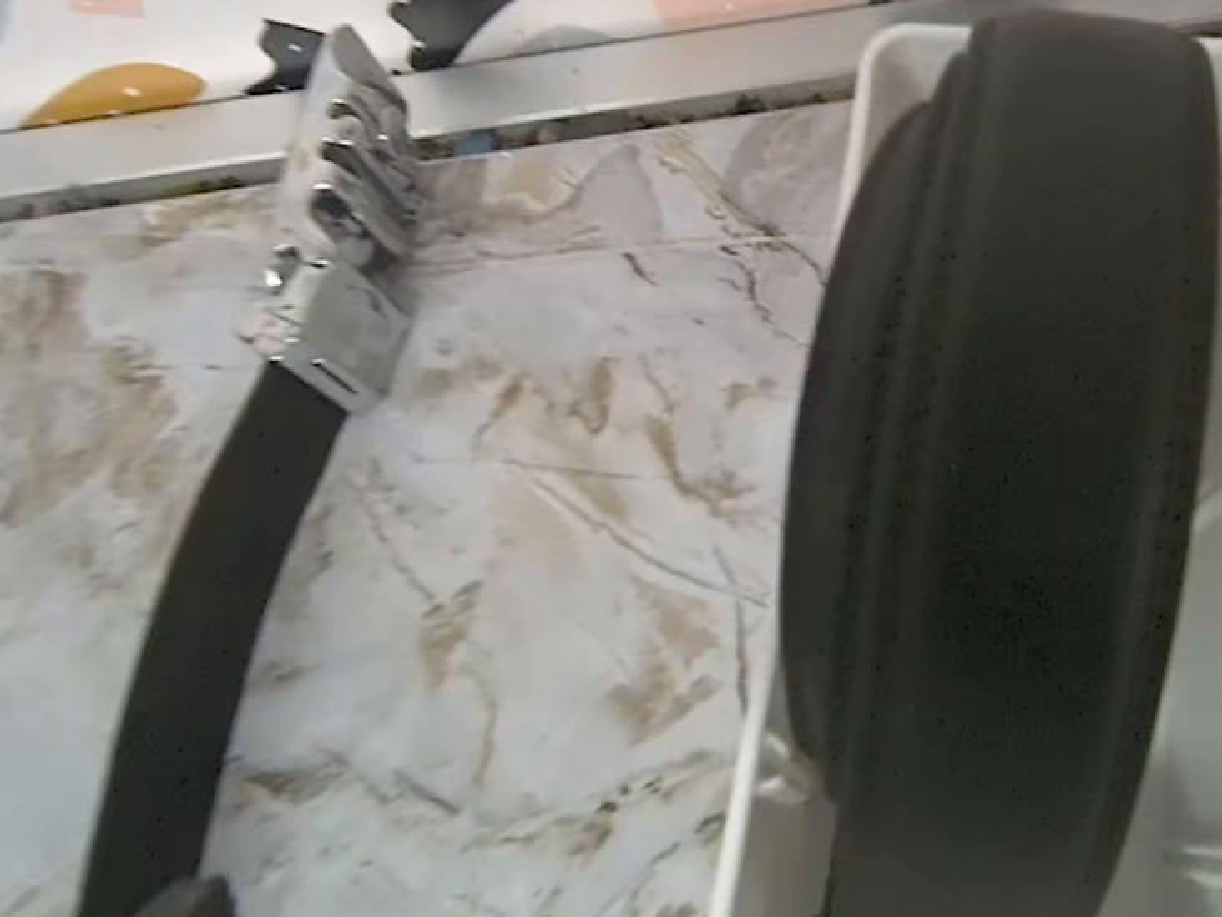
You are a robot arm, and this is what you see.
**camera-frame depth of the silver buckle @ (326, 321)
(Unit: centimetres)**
Looking through the camera, the silver buckle @ (326, 321) is about 25.0cm away.

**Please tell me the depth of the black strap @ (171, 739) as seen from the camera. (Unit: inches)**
The camera sees the black strap @ (171, 739) at a depth of 8.9in.

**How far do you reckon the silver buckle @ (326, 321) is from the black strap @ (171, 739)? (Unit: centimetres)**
Measured point to point, the silver buckle @ (326, 321) and the black strap @ (171, 739) are 8.5cm apart.

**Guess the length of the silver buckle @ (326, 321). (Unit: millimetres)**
The object referred to as the silver buckle @ (326, 321) is roughly 79mm long.

